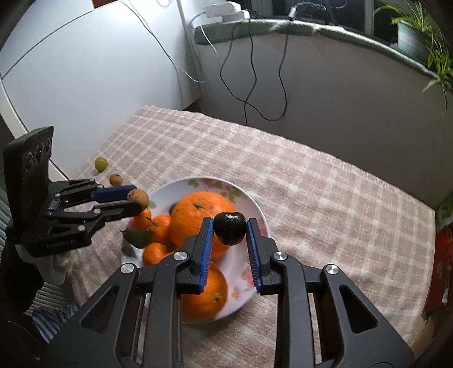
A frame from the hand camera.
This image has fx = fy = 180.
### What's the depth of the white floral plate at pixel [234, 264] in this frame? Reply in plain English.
It's about 171 mm away.

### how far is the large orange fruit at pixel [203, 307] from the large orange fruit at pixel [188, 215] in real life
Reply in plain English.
About 88 mm apart.

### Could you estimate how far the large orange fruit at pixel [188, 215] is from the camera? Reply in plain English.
163 mm, roughly.

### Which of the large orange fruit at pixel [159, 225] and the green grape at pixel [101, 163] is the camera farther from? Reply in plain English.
The green grape is farther.

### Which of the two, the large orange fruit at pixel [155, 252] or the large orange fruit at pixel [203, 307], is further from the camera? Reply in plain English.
The large orange fruit at pixel [155, 252], by depth.

